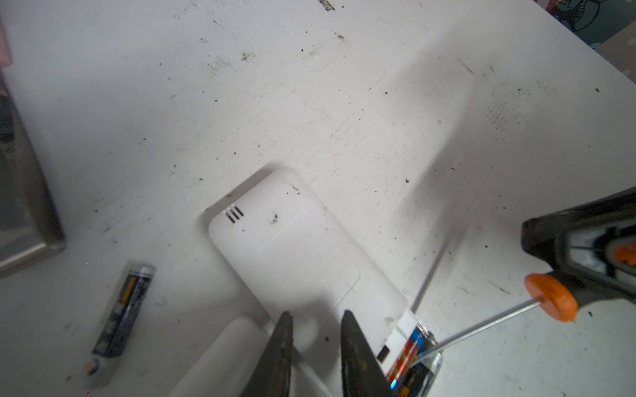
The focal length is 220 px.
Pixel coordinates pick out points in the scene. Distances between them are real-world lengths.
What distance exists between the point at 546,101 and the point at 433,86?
0.141 metres

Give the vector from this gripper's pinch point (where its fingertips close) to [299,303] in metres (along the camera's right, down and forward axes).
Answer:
(-0.007, -0.005, 0.006)

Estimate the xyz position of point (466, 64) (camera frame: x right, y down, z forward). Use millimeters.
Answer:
(149, -121, 222)

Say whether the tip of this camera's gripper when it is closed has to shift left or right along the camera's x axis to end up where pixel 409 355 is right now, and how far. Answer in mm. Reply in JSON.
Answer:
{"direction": "right", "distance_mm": 45}

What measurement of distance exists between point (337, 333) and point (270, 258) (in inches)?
1.69

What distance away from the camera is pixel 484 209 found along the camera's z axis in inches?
6.43

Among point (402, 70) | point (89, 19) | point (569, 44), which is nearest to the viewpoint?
point (89, 19)

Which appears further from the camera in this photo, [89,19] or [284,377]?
[89,19]

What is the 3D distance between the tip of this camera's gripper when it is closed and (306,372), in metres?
0.021

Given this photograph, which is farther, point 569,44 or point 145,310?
point 569,44

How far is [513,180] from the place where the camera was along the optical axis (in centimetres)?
18.1

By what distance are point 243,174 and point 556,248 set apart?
0.151m

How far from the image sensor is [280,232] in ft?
0.352

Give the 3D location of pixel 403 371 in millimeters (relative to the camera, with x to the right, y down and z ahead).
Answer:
(40, 78, 104)

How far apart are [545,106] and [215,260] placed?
33.1cm

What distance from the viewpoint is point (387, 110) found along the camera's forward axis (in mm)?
174

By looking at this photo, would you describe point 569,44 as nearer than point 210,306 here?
No

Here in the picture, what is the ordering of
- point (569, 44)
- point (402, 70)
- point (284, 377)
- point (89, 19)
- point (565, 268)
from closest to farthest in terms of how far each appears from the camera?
point (284, 377), point (565, 268), point (89, 19), point (402, 70), point (569, 44)

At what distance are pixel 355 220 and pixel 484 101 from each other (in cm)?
17.9

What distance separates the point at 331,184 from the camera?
0.461ft

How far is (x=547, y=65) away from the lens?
0.260 m

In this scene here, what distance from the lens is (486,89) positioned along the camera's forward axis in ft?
0.707

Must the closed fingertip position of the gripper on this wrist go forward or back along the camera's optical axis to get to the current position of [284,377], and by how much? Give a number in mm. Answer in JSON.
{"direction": "back", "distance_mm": 24}

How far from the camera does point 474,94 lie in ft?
0.684

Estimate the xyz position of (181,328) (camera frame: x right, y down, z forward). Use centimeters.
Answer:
(-6.1, 5.7, 10.1)

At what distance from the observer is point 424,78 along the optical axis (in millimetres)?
199

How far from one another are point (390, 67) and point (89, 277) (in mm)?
234
